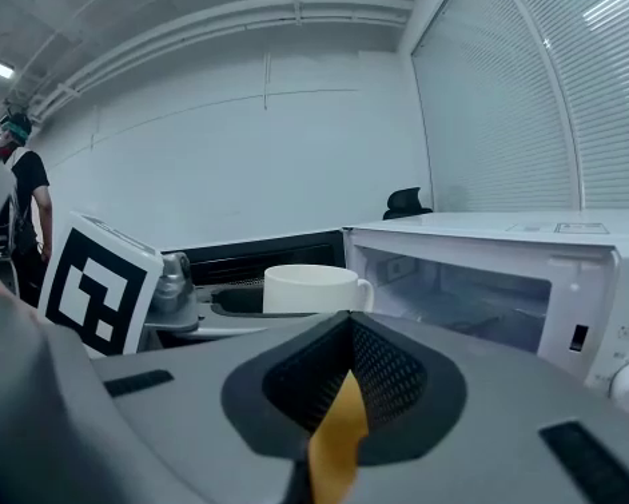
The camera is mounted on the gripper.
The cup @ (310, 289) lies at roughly 0.16 metres from the camera.
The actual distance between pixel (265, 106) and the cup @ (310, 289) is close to 2.16 metres.
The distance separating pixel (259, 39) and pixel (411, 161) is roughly 2.19 metres.
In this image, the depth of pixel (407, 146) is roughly 1.62 metres.
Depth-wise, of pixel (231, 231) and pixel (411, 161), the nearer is pixel (411, 161).
